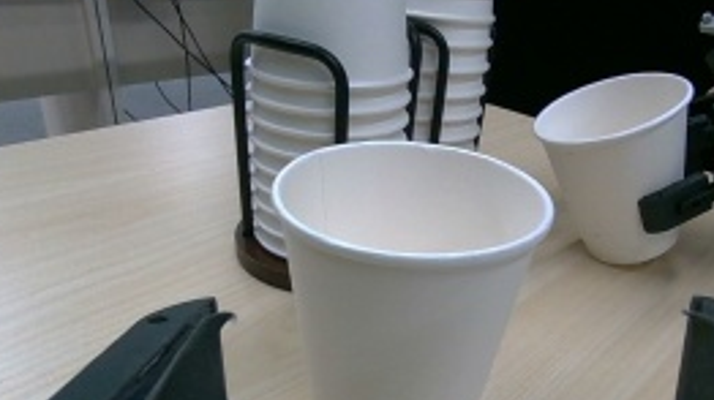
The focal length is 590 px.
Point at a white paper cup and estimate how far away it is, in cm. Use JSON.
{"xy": [415, 303], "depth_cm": 16.2}
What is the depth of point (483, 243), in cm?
21.8
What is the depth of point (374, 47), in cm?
27.1
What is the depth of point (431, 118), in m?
0.354
